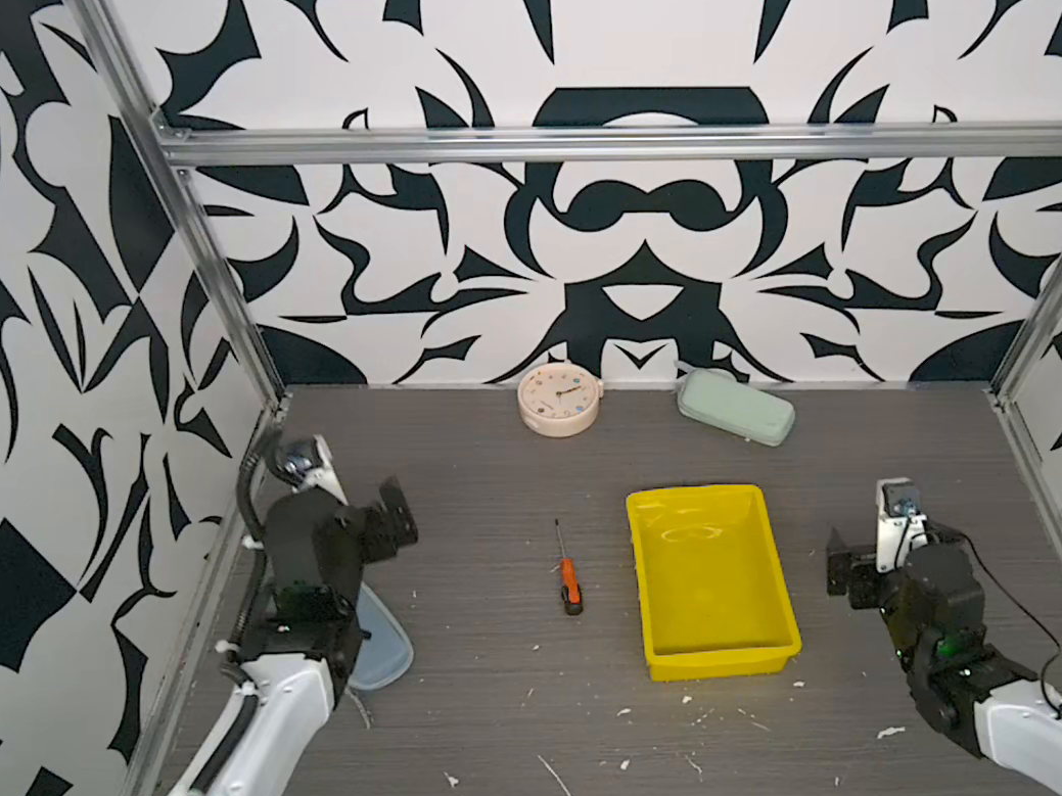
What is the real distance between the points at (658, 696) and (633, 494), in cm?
25.7
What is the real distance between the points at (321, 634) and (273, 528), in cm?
9.4
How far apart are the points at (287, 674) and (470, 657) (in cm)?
38.9
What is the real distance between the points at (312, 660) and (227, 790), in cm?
13.2
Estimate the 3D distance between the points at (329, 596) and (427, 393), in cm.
64.7
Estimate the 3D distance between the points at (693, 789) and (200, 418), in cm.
82.5
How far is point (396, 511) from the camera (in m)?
0.79
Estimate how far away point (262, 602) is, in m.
0.65
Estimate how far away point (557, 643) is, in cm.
94.8
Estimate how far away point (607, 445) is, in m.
1.19
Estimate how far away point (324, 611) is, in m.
0.66
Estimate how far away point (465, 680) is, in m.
0.93
